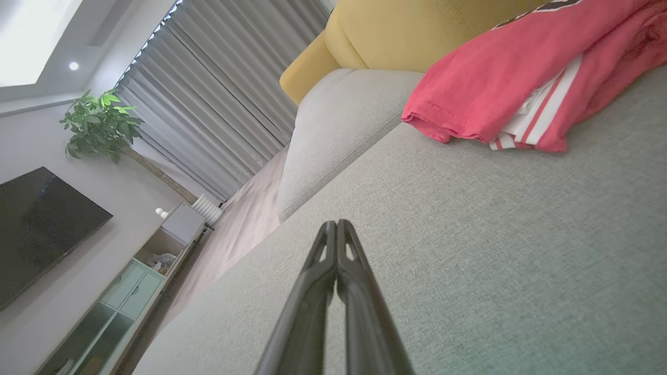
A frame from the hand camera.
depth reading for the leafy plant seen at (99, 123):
2.55 m
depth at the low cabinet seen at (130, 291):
1.93 m
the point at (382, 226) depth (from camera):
0.25 m
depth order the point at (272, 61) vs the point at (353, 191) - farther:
the point at (272, 61)
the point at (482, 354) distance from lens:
0.14 m
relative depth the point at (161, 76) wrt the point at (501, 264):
3.02 m
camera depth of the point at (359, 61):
1.49 m
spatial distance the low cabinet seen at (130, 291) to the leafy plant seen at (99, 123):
1.84 m
